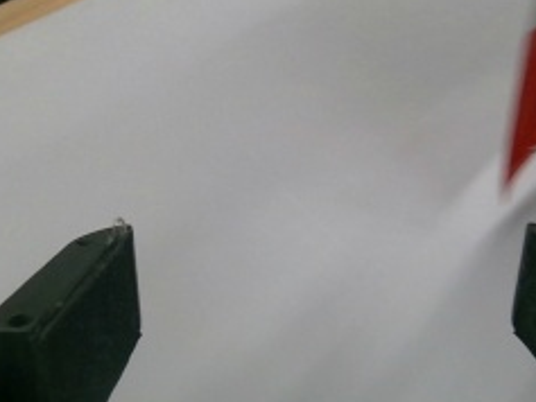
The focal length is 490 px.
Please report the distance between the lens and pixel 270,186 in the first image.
Maybe 227 millimetres.

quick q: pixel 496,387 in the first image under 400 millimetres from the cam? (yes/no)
yes

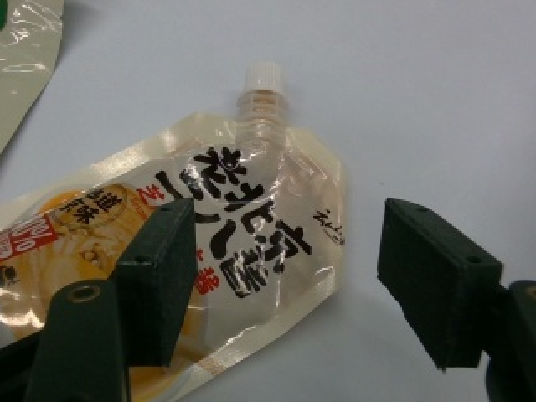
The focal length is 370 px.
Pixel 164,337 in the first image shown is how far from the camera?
Its depth is about 184 millimetres.

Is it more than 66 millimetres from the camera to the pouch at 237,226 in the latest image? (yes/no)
yes

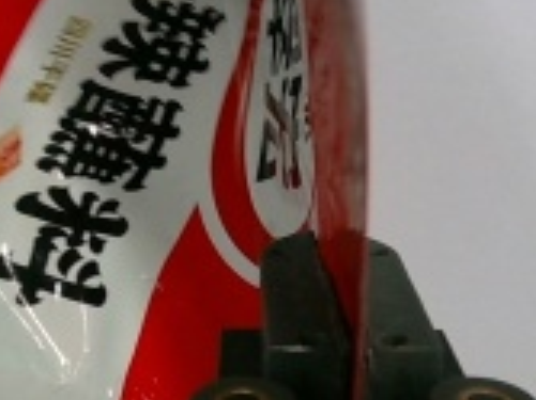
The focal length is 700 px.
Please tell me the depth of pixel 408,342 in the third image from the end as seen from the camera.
Looks like 174 millimetres.

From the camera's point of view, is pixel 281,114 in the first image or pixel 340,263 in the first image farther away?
Pixel 281,114 in the first image is further.

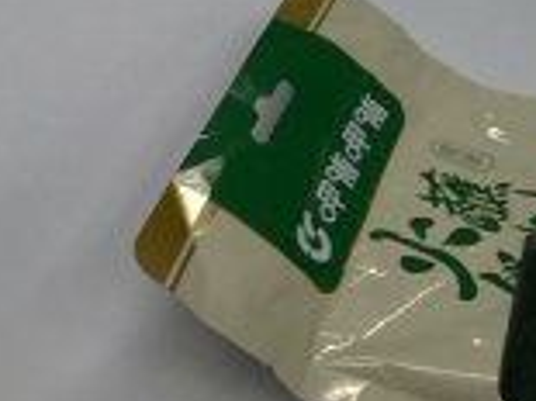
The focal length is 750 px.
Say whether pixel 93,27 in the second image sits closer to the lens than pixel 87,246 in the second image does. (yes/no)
no

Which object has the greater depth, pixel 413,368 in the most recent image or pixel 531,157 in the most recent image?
Pixel 531,157 in the most recent image is farther.

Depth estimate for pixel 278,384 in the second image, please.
That's 116 millimetres.

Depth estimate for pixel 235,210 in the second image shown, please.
Depth: 140 millimetres.

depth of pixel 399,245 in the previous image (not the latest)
207 millimetres.

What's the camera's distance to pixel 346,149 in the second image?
164 millimetres or so.

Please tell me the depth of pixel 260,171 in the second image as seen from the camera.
Around 148 millimetres.

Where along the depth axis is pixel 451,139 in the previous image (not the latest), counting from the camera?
Somewhere near 225 millimetres.

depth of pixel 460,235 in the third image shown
210 millimetres from the camera.

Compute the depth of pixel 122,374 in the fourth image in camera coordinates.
About 176 millimetres.

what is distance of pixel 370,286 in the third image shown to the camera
Depth: 93 millimetres.

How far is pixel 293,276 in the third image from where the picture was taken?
The camera is 98 millimetres from pixel 293,276 in the third image.

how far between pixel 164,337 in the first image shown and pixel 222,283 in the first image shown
Approximately 31 millimetres.

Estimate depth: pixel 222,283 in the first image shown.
197 millimetres.

